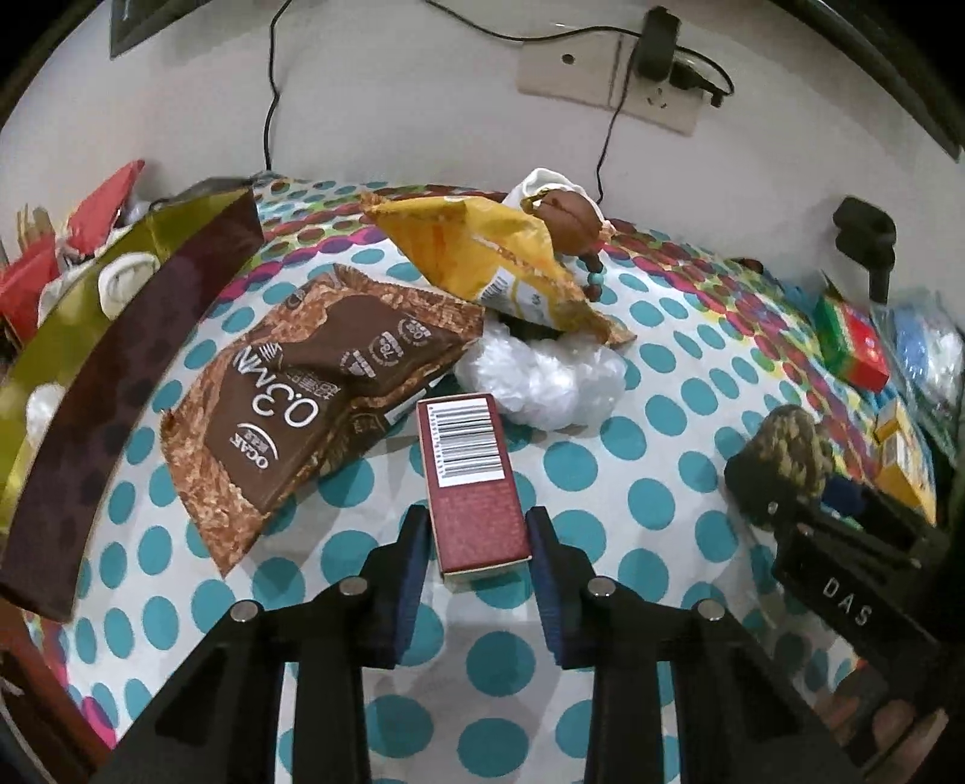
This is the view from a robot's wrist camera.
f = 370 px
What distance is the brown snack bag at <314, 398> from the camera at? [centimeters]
Around 11.8 centimeters.
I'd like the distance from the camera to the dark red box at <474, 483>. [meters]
Around 0.115 meters.
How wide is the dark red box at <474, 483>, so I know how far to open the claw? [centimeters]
Around 2.7 centimeters.
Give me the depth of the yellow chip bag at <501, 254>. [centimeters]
Around 14.0 centimeters.
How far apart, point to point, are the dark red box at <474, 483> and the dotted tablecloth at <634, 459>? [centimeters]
Around 8.3 centimeters.
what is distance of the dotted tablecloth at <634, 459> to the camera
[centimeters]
Around 15.6 centimeters.
